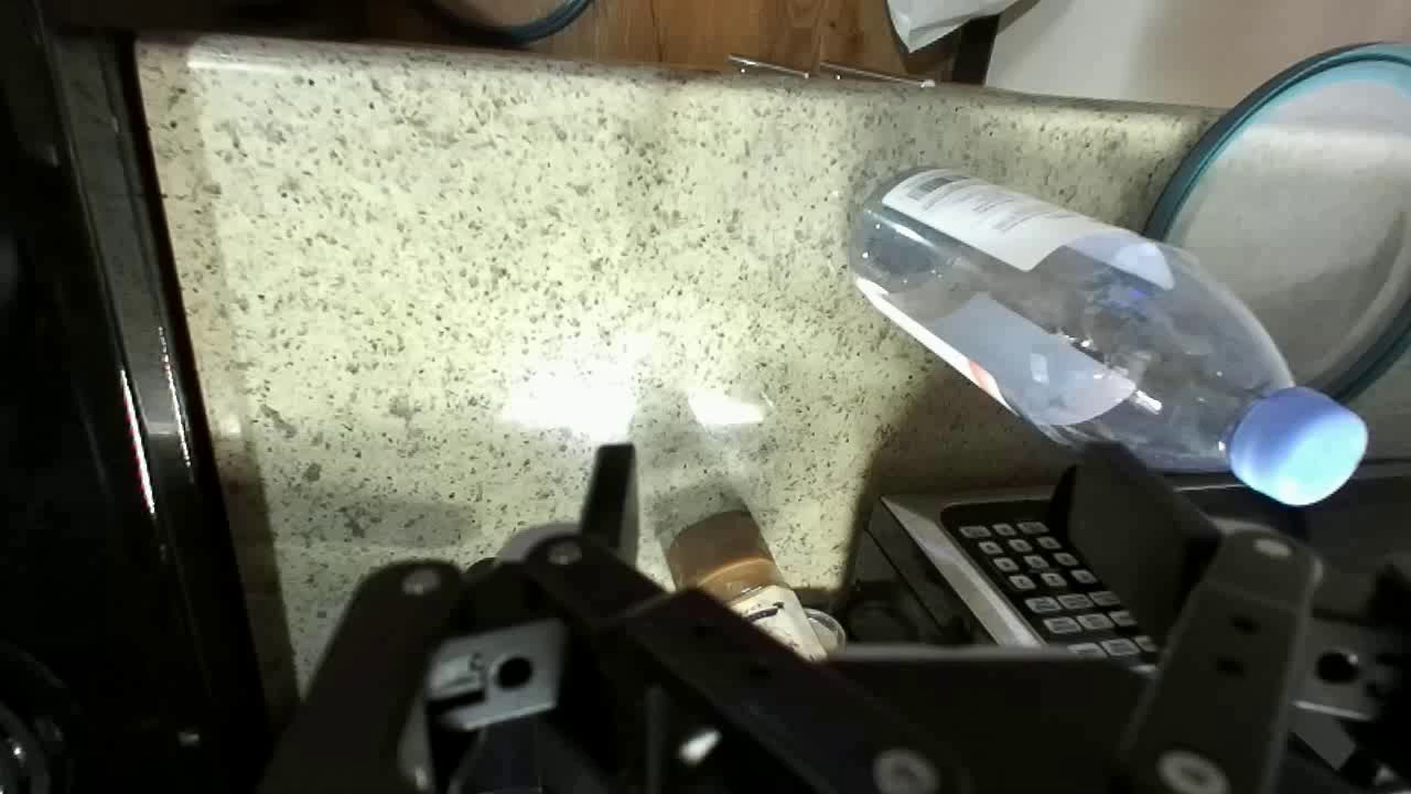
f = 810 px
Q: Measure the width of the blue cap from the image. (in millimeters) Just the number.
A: 34
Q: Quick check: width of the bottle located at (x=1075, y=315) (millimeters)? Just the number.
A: 77
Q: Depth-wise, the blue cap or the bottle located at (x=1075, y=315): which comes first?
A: blue cap
